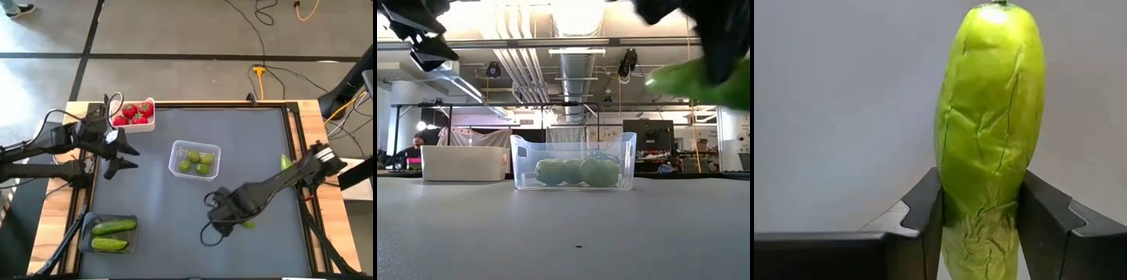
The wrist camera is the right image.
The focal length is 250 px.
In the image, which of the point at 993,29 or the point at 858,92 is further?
the point at 858,92

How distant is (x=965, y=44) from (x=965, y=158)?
0.107ft

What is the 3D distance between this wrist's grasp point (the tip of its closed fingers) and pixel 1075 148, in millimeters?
155

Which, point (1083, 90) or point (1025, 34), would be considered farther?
point (1083, 90)

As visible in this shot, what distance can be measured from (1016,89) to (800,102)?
0.201 meters

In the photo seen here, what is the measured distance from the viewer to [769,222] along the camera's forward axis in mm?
250

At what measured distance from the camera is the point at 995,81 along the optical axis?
0.219ft

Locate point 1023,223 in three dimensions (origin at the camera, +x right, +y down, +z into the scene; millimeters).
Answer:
(29, 29, 87)

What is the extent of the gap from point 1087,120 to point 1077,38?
2.74 inches

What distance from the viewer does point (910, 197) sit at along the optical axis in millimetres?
78

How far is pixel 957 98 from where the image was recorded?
7.3 centimetres

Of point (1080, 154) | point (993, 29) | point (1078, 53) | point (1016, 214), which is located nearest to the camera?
point (993, 29)

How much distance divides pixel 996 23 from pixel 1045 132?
17.2 cm

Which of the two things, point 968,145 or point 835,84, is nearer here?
point 968,145

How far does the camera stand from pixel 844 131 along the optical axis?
0.730ft

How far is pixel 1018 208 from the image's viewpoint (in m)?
0.090

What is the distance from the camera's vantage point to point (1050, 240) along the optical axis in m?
0.067

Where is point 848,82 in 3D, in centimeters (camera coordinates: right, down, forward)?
(-7.4, -4.7, 21.0)

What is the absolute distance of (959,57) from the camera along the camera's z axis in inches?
2.80

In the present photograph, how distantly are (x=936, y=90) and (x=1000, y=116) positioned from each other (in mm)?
146

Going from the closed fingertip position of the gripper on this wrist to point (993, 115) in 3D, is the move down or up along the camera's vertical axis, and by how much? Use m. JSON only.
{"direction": "up", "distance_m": 0.025}

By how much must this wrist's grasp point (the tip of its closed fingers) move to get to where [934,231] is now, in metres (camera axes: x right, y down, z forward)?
(-0.021, 0.009, -0.030)

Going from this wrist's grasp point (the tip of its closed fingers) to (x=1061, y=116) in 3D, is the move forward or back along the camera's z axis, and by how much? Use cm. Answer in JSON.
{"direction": "forward", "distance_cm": 10.5}

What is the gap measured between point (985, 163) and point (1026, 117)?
0.059 feet

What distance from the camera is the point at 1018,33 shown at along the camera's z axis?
66mm

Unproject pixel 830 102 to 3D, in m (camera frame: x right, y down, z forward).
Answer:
(-0.090, -0.031, 0.215)

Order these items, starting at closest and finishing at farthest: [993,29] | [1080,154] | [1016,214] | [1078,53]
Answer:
1. [993,29]
2. [1016,214]
3. [1078,53]
4. [1080,154]
